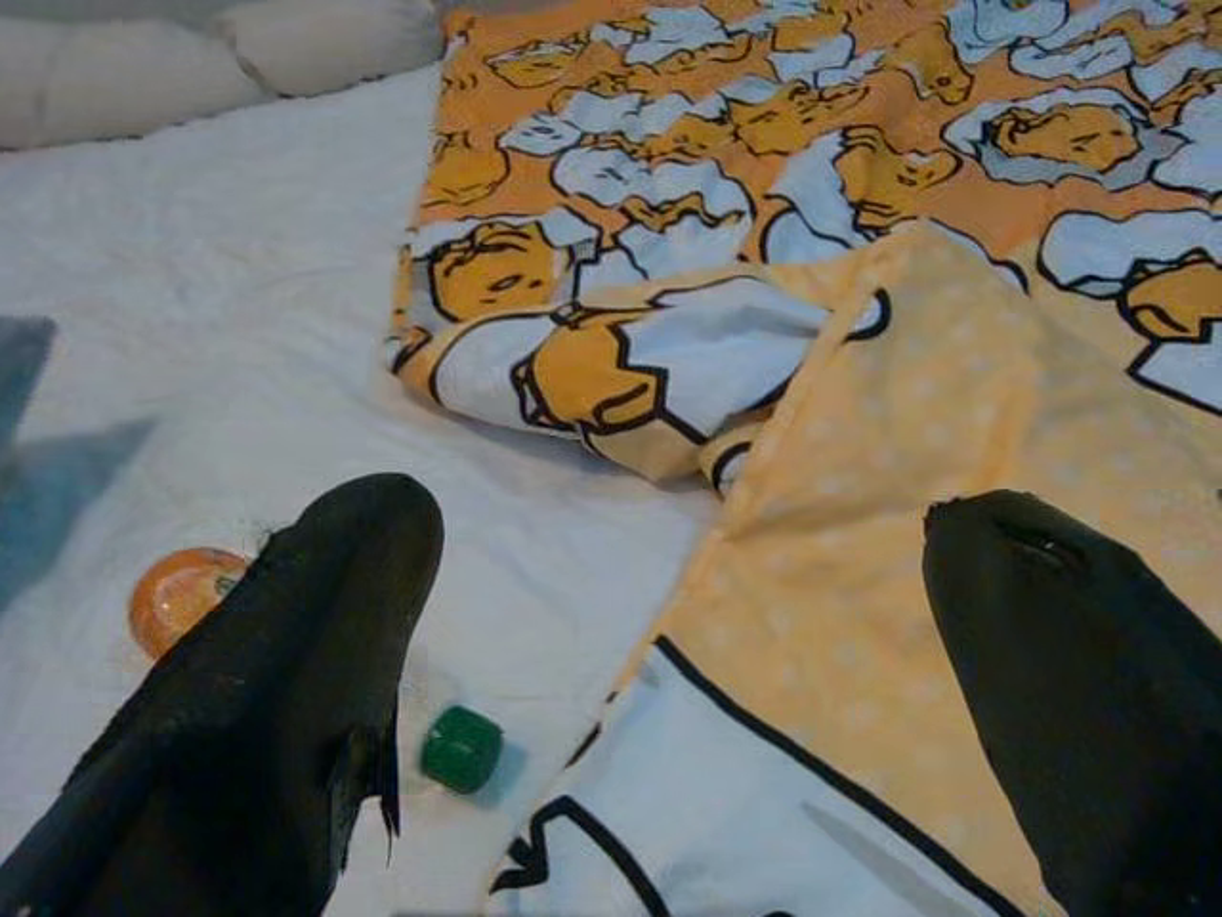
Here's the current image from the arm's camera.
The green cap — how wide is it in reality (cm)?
2.9 centimetres

